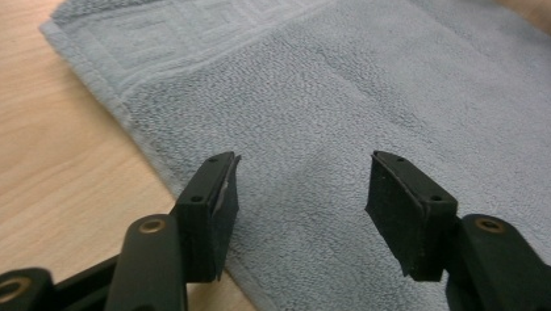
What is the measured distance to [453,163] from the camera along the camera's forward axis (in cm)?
16.0

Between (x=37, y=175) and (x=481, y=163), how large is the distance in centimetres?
22.1

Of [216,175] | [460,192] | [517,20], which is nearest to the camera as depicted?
[216,175]

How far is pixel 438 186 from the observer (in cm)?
7.4

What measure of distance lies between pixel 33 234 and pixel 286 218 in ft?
0.30

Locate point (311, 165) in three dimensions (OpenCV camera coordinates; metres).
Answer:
(0.016, 0.005, 0.126)

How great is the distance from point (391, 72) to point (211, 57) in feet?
0.38

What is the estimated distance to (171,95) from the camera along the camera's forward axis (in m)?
0.13

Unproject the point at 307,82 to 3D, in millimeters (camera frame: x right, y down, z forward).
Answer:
(18, -42, 163)

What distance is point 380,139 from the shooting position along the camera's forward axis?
0.15 metres

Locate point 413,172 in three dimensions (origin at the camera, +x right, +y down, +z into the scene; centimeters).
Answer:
(4.0, 0.5, 8.2)

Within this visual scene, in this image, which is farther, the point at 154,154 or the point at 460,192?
the point at 460,192

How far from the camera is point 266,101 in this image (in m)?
0.14

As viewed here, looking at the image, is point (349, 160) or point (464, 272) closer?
point (464, 272)

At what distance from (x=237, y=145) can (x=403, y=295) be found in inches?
3.31

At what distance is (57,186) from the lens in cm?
11.2

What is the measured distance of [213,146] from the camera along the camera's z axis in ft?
0.38

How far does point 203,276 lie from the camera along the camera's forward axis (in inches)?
2.77

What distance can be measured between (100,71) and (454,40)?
245 millimetres

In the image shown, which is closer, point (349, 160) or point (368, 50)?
point (349, 160)

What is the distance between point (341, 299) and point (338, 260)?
1.3 cm

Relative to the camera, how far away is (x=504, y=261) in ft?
0.18

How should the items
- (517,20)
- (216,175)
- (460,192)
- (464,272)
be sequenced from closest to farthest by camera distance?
1. (464,272)
2. (216,175)
3. (460,192)
4. (517,20)
